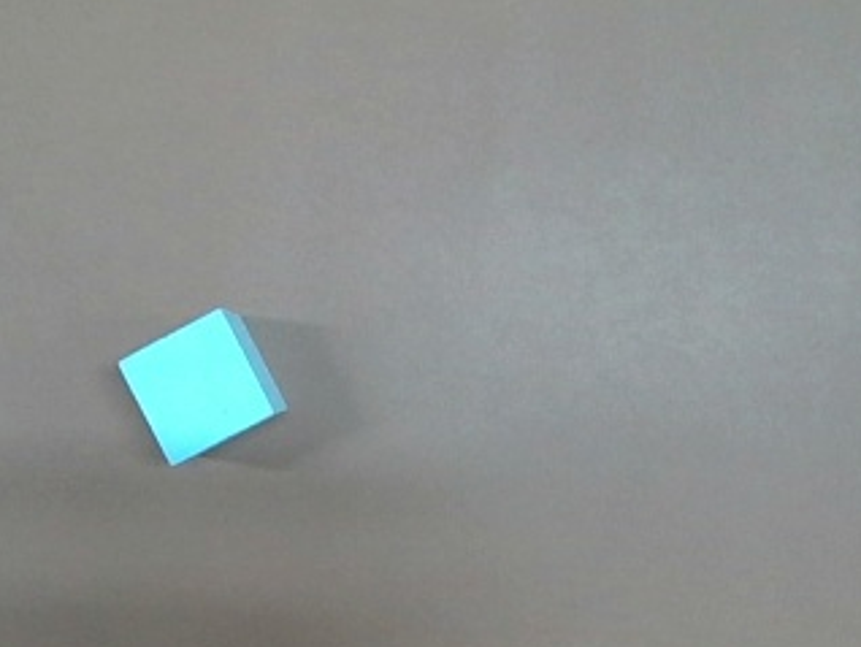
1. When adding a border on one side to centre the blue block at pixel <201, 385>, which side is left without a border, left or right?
right
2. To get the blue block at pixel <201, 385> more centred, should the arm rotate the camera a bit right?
no
